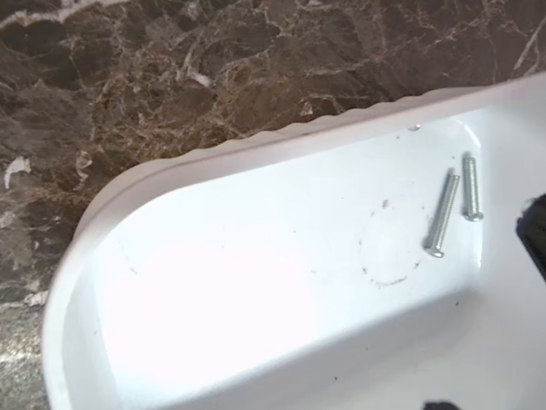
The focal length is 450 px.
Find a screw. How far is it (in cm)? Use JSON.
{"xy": [454, 178], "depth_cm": 24.4}
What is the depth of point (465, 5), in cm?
23.2
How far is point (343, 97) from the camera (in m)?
0.218
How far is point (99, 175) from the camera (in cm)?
18.4
